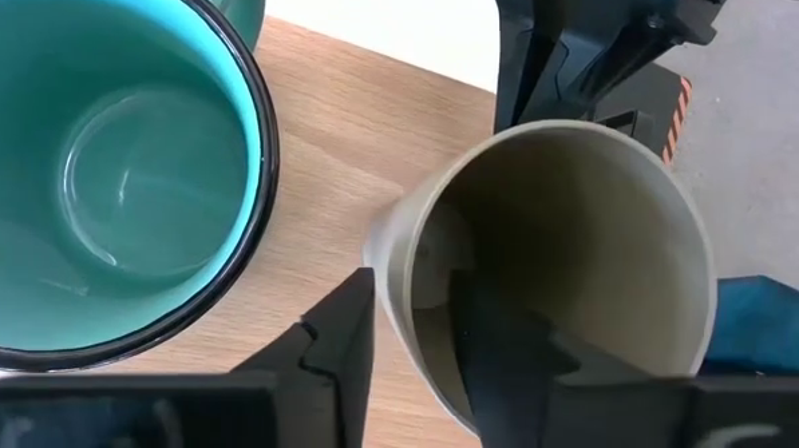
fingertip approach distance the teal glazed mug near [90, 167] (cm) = 9
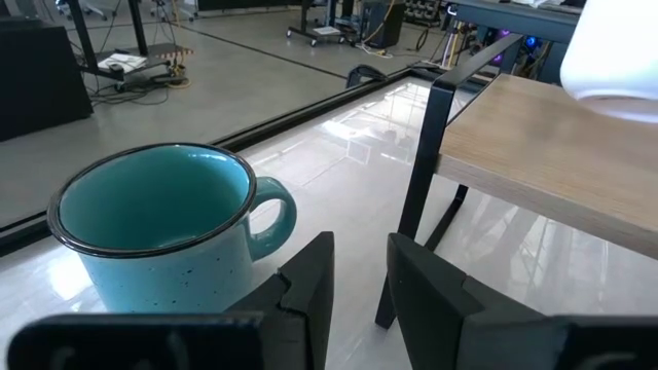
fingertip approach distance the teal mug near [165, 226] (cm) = 13
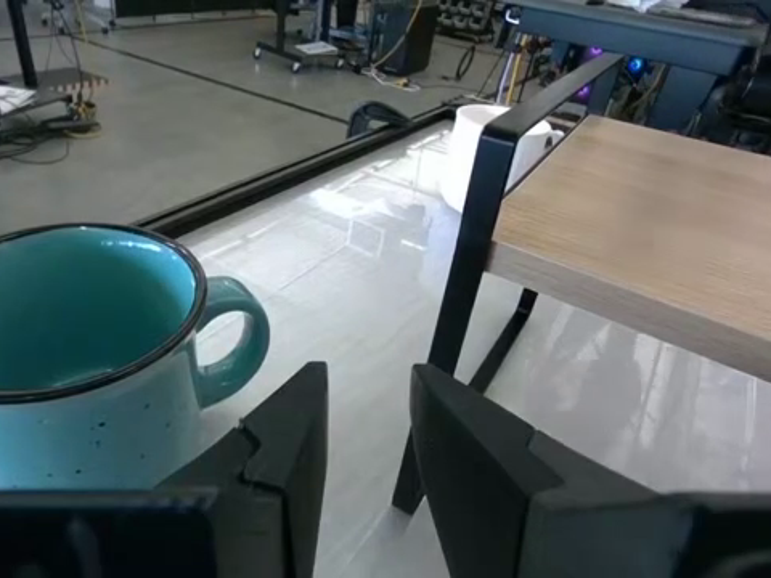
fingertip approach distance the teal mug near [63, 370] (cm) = 13
